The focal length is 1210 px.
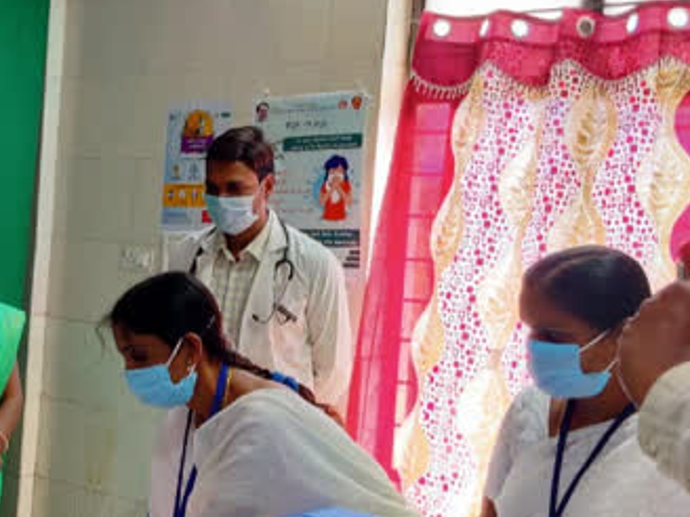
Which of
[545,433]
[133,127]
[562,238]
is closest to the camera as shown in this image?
[545,433]

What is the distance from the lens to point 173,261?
3368mm

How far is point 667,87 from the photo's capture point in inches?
117

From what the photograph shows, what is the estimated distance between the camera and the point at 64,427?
4221mm

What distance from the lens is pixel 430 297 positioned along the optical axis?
335 cm

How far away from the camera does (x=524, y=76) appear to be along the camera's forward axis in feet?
10.5

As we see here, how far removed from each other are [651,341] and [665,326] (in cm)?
2

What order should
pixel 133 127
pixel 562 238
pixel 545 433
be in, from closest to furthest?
1. pixel 545 433
2. pixel 562 238
3. pixel 133 127

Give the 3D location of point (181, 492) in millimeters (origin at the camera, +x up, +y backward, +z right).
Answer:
(-387, -1963, -268)

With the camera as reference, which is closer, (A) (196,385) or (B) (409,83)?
(A) (196,385)

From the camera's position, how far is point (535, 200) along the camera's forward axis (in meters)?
3.13

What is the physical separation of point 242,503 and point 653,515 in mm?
582

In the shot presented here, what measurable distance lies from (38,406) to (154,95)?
3.97 ft

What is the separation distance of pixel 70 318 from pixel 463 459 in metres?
1.68

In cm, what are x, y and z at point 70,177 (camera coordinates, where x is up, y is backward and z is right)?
(29, -427, -99)

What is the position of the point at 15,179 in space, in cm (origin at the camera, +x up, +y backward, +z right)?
(28, -411, -114)

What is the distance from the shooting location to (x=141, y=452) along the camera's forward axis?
157 inches

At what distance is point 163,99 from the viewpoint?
4030mm

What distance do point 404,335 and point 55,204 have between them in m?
1.56

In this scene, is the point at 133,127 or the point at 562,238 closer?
the point at 562,238

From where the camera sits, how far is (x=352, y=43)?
3571 mm

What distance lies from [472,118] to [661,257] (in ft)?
2.09

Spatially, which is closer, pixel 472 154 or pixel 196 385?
pixel 196 385
